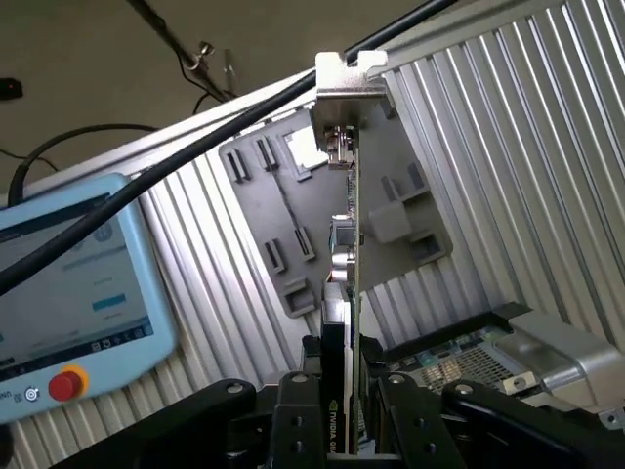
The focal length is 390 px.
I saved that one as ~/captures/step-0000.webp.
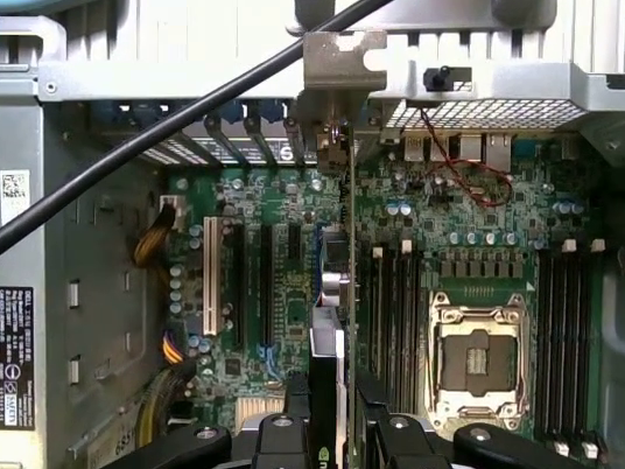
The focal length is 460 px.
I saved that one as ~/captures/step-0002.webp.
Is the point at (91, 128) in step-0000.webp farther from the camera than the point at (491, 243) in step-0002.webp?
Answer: Yes
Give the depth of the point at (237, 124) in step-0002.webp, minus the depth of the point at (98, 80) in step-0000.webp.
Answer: -106.2 cm
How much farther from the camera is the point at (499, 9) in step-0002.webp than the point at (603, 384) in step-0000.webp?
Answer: 7.4 cm
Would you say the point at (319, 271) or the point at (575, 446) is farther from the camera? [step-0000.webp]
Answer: The point at (319, 271)
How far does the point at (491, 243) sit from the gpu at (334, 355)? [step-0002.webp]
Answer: 24.0 cm
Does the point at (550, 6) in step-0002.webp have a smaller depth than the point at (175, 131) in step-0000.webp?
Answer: Yes
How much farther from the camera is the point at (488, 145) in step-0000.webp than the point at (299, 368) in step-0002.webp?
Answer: 9.8 cm
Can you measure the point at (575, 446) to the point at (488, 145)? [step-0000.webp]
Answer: 41.6 cm
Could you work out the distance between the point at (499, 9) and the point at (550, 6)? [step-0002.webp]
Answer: 4.4 cm
